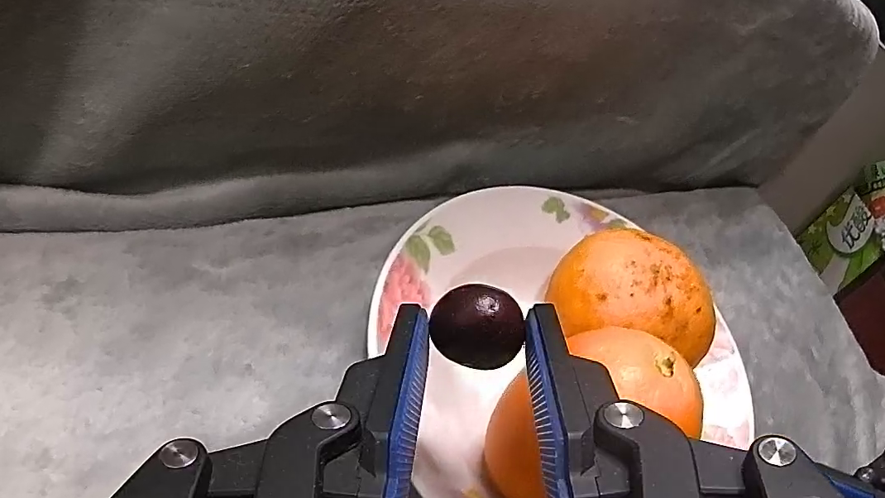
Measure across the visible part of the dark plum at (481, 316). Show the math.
Real size ≈ 2.1 cm
Edges: (463, 366), (492, 286)
Size in pixels = √((492 − 463)² + (366 − 286)²) = 85 px
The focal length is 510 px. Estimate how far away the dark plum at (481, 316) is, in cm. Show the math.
Distance = focal length × real size ÷ size in pixels = 510 × 2.1 ÷ 85 = 12.6 cm
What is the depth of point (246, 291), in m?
0.179
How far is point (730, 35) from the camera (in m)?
0.247
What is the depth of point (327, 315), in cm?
18.7
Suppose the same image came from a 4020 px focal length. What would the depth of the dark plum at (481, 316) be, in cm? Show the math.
Distance = focal length × real size ÷ size in pixels = 4020 × 2.1 ÷ 85 = 99.3 cm
